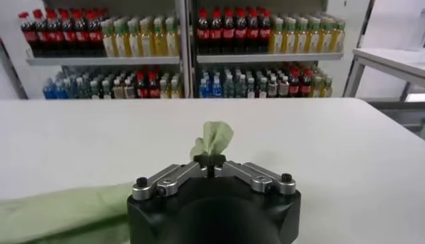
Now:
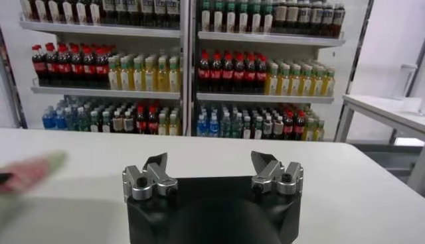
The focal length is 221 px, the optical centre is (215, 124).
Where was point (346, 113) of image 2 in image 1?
[356, 69]
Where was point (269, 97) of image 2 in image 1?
[274, 56]
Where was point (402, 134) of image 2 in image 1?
[416, 90]
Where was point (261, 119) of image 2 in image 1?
[265, 80]
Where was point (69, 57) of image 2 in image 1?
[59, 24]
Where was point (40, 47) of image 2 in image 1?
[27, 14]
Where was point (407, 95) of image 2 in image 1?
[424, 45]
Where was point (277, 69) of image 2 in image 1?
[282, 24]
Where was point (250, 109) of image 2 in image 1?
[253, 71]
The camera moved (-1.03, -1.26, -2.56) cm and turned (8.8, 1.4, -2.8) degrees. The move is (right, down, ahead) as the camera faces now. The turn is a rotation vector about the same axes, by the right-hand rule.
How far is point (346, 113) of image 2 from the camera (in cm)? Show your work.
Same point in image 1: (356, 69)
Lens distortion: small
With the camera's turn undone = (356, 69) rotated by (-8.8, -1.4, 2.8) degrees = (347, 111)
Parallax in y = 111 - 113 = -2 px, too small to triangulate
Depth by eye ≈ 125.0 cm
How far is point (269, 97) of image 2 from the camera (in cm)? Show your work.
Same point in image 1: (274, 56)
Lens distortion: small
With the camera's turn undone = (274, 56) rotated by (-8.8, -1.4, 2.8) degrees = (269, 95)
Parallax in y = 95 - 97 = -2 px, too small to triangulate
Depth by eye ≈ 135.4 cm
